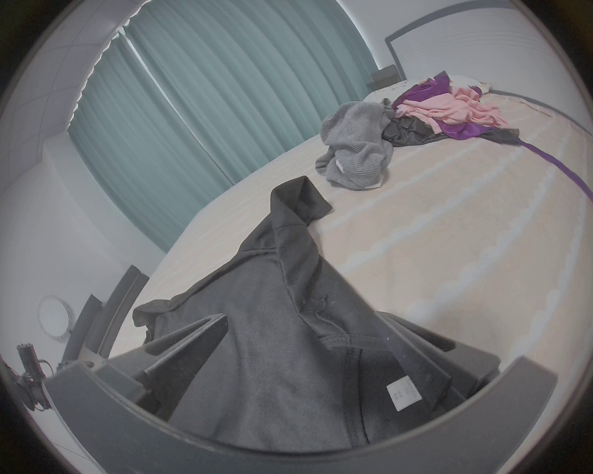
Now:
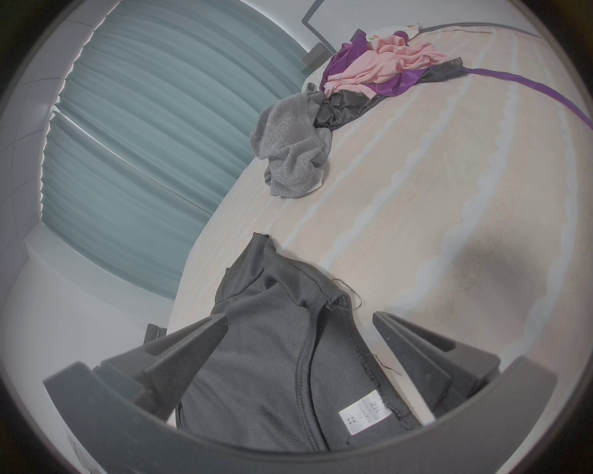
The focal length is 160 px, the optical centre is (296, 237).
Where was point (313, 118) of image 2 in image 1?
[382, 129]
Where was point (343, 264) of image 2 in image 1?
[398, 251]
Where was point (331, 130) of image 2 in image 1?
[393, 145]
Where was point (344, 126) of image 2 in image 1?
[406, 147]
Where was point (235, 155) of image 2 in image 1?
[276, 136]
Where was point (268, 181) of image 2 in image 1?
[320, 168]
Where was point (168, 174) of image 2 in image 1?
[206, 131]
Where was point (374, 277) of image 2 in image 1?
[426, 266]
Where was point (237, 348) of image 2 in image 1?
[253, 308]
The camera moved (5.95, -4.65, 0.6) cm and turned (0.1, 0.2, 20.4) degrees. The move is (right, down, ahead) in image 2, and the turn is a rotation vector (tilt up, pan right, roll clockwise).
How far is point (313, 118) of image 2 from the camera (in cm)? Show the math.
Same point in image 1: (382, 129)
Lens distortion: too large to triangulate
Estimated depth ≈ 28.3 cm
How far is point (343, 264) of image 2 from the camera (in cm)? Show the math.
Same point in image 1: (398, 251)
Lens distortion: too large to triangulate
Estimated depth ≈ 13.9 cm
